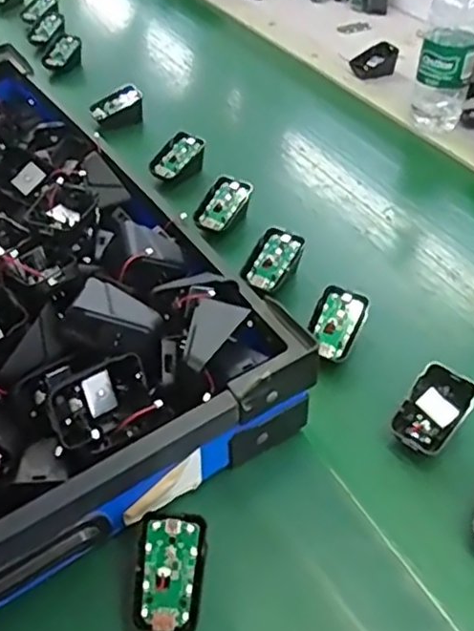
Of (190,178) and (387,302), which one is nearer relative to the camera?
(387,302)

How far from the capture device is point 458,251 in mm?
695

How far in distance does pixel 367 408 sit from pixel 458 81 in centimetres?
47.4

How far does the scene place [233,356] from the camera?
47.4 cm

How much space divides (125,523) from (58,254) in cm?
22.5

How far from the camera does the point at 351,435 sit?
52.8 cm

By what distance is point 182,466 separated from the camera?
17.33 inches

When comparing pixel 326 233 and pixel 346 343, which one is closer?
pixel 346 343

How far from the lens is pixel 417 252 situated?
679mm

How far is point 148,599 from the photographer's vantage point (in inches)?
16.00

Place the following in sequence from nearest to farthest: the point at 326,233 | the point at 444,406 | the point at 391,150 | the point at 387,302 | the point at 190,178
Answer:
the point at 444,406 → the point at 387,302 → the point at 326,233 → the point at 190,178 → the point at 391,150

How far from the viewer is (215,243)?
69.7cm

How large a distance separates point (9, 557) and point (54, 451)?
0.218 ft

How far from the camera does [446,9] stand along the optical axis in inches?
29.63

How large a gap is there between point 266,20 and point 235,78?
0.46 m

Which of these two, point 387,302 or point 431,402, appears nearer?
point 431,402

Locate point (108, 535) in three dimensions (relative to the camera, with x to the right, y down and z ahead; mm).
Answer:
(-86, 147, 444)

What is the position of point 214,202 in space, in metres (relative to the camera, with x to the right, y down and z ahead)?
(-0.024, -0.122, 0.693)

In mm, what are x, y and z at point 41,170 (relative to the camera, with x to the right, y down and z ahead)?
(-185, -138, 606)

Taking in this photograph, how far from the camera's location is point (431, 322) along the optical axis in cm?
60.7

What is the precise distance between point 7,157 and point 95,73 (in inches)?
19.66

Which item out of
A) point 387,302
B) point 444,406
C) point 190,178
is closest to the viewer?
point 444,406

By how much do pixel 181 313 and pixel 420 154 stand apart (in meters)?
0.49
